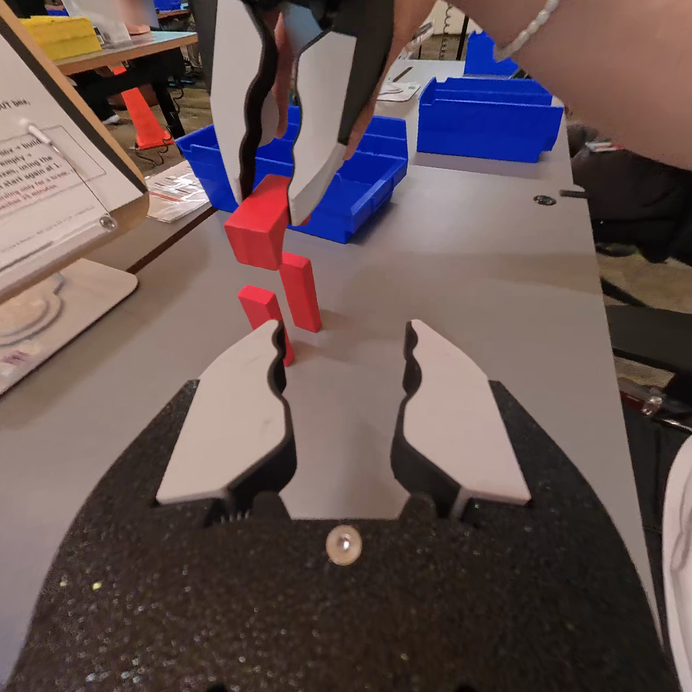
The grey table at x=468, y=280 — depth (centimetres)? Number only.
37.2
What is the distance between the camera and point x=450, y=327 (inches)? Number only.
12.8
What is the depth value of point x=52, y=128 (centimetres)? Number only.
26.9
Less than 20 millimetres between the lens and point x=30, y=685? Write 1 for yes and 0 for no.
0
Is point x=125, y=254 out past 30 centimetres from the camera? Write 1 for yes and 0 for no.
1
